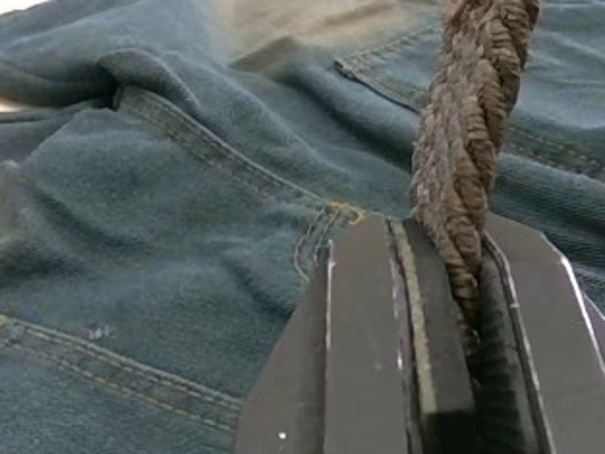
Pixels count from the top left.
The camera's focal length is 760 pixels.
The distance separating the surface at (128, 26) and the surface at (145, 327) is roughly 21.4 cm.
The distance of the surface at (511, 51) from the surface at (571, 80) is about 25.9 cm.
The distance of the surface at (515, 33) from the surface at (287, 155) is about 21.4 cm.
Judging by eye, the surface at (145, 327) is 24.5 cm from the camera.
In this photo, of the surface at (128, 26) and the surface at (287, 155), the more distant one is the surface at (128, 26).
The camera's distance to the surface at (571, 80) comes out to 31.7 cm.
